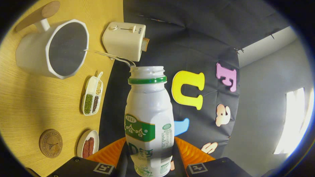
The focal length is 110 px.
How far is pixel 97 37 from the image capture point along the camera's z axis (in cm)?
42.3

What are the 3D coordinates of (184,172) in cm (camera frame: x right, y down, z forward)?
(2.4, 7.9, 6.3)

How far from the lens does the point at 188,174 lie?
0.187 ft

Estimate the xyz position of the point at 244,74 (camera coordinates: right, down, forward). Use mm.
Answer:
(2023, -411, 1983)

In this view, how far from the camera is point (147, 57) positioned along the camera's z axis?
3.093 ft

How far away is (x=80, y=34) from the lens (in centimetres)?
13.6

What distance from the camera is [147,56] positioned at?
0.944 meters

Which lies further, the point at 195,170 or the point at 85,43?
the point at 85,43

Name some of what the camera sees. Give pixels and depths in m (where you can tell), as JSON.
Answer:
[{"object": "cream toaster", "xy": [124, 40], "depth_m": 0.501}, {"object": "white cup", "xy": [52, 48]}, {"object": "white plastic bottle", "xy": [148, 121], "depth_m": 0.097}, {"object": "round wooden coaster", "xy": [50, 143]}, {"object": "thin clear stream", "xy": [109, 56]}, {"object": "wooden table", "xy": [31, 100]}]

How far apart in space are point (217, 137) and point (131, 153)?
3.756ft

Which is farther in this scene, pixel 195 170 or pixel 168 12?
pixel 168 12

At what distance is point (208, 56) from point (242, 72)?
162.5 centimetres

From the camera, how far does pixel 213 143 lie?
0.895 metres

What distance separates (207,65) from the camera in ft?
3.644

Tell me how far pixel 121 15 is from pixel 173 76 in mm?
768

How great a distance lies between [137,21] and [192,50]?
724mm

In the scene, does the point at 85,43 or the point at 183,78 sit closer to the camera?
the point at 85,43

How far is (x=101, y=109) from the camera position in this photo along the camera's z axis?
2.235 ft
